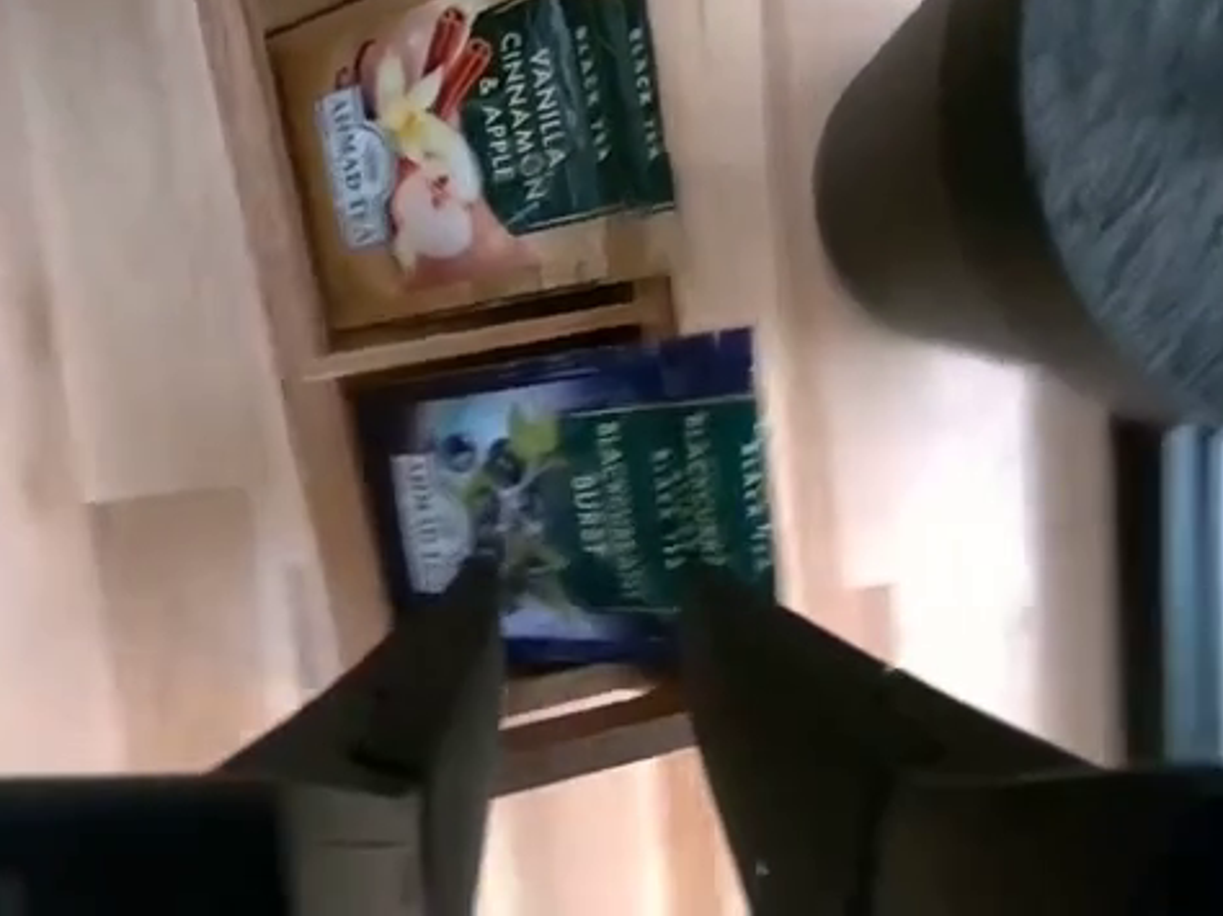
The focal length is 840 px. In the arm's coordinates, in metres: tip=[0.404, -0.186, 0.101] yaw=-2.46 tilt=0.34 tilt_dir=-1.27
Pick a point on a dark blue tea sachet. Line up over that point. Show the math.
Dark blue tea sachet: at (586, 507)
Spot straight below the gripper: (535, 529)
Error right in the picture ≈ 0.009 m
Error up in the picture ≈ 0.005 m
Picture right, in the arm's axes = (cos(yaw), sin(yaw)) = (cos(-2.46), sin(-2.46)) = (-0.777, -0.630)
Picture up, in the arm's axes = (-sin(yaw), cos(yaw)) = (0.630, -0.777)
Move = error right · picture right + error up · picture up = 0.009 · (-0.777, -0.630) + 0.005 · (0.630, -0.777) = (-0.004, -0.010) m
New position = tip + move = (0.404, -0.186) + (-0.004, -0.010) = (0.400, -0.196) m
Length of the move = √((-0.004)² + (-0.010)²) = 0.011 m
Lined up before the move (within 0.02 m)? 0.011 < 0.02, so yes
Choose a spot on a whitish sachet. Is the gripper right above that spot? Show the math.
Whitish sachet: at (486, 143)
Spot straight below the gripper: (535, 529)
Error right in the picture ≈ -0.012 m
Error up in the picture ≈ 0.077 m
Picture right, in the arm's axes = (cos(yaw), sin(yaw)) = (cos(-2.46), sin(-2.46)) = (-0.777, -0.630)
Picture up, in the arm's axes = (-sin(yaw), cos(yaw)) = (0.630, -0.777)
Move = error right · picture right + error up · picture up = -0.012 · (-0.777, -0.630) + 0.077 · (0.630, -0.777) = (0.058, -0.052) m
New position = tip + move = (0.404, -0.186) + (0.058, -0.052) = (0.462, -0.238) m
Length of the move = √(0.058² + (-0.052)²) = 0.078 m
Lined up (within 0.02 m)? 0.078 ≥ 0.02, so no
